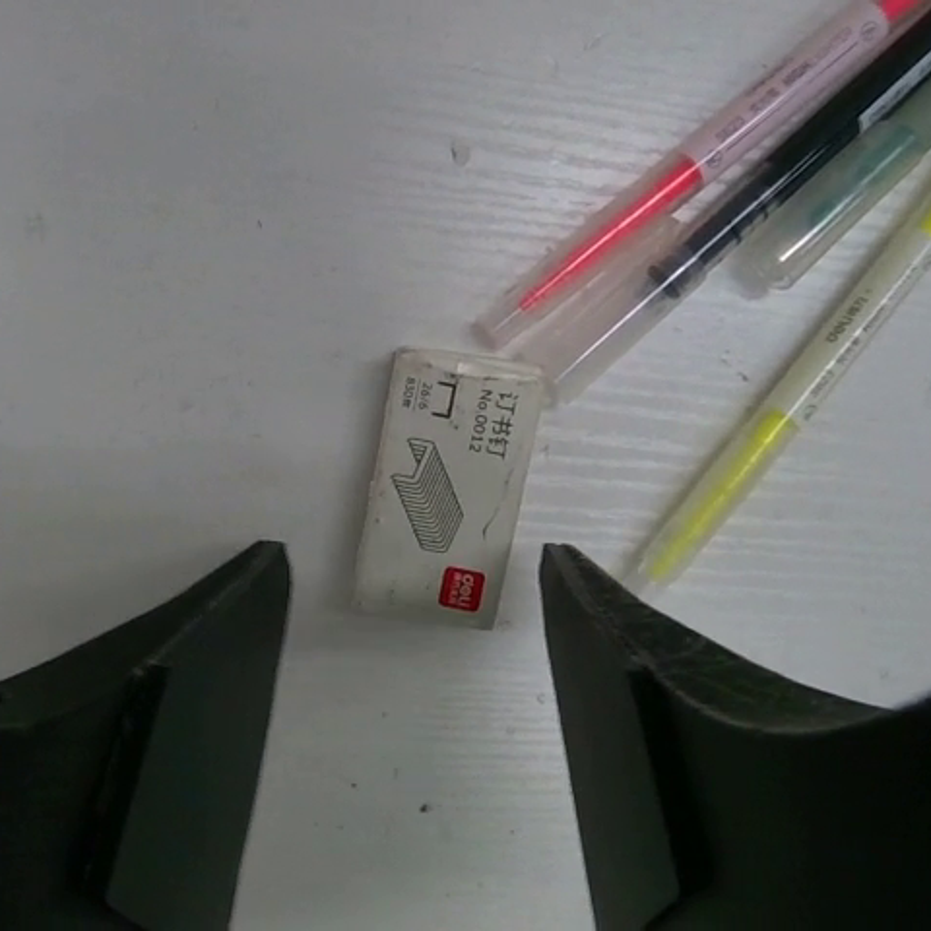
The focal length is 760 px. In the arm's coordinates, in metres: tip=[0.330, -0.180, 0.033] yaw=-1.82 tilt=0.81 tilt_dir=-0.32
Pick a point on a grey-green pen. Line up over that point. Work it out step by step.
Grey-green pen: pixel (866, 173)
Where the gripper would land: (410, 543)
Offset right in the picture ≈ 0.097 m
Offset up in the picture ≈ 0.078 m
Picture right, in the arm's axes = (cos(yaw), sin(yaw)) = (cos(-1.82), sin(-1.82)) = (-0.247, -0.969)
Picture up, in the arm's axes = (-sin(yaw), cos(yaw)) = (0.969, -0.247)
Move = offset right · picture right + offset up · picture up = 0.097 · (-0.247, -0.969) + 0.078 · (0.969, -0.247) = (0.052, -0.113) m
New position = tip + move = (0.330, -0.180) + (0.052, -0.113) = (0.382, -0.293) m
Distance to move = √(0.052² + (-0.113)²) = 0.124 m
Lined up to begin with (within 0.02 m)? 0.124 ≥ 0.02, so no
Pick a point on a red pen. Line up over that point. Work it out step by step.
Red pen: pixel (633, 227)
Where the gripper would land: (410, 543)
Offset right in the picture ≈ 0.048 m
Offset up in the picture ≈ 0.067 m
Picture right, in the arm's axes = (cos(yaw), sin(yaw)) = (cos(-1.82), sin(-1.82)) = (-0.247, -0.969)
Picture up, in the arm's axes = (-sin(yaw), cos(yaw)) = (0.969, -0.247)
Move = offset right · picture right + offset up · picture up = 0.048 · (-0.247, -0.969) + 0.067 · (0.969, -0.247) = (0.053, -0.063) m
New position = tip + move = (0.330, -0.180) + (0.053, -0.063) = (0.383, -0.243) m
Distance to move = √(0.053² + (-0.063)²) = 0.082 m
Lined up to begin with (within 0.02 m)? 0.082 ≥ 0.02, so no
